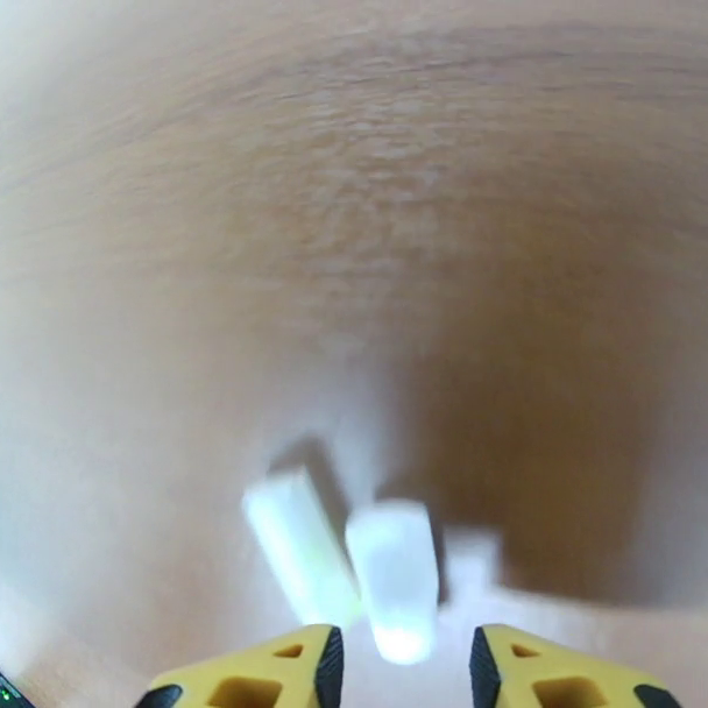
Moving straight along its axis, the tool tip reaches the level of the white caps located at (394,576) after 0.013 meters.
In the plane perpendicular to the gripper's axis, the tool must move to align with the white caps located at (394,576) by 0.008 meters to the left and 0.003 meters up.
